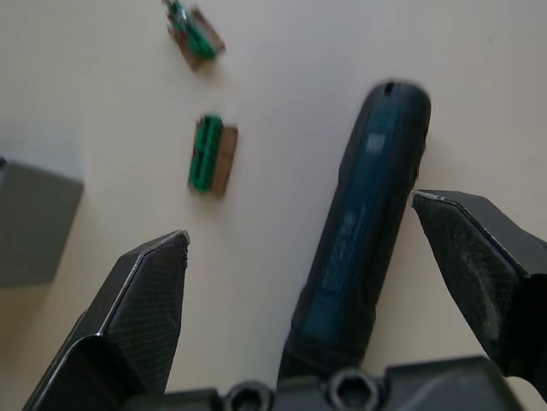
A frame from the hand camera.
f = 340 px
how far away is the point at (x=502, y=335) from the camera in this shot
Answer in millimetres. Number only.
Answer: 65
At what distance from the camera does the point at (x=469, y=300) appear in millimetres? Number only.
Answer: 75
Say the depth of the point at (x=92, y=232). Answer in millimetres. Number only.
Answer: 216
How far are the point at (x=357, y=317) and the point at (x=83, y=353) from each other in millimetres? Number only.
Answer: 119
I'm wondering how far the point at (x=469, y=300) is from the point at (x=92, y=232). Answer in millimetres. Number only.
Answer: 214
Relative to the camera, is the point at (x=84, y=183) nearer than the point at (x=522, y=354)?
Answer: No
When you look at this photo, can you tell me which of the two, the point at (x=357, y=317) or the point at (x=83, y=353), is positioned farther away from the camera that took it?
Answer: point at (x=357, y=317)
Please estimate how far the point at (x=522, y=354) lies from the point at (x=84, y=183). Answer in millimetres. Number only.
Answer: 240
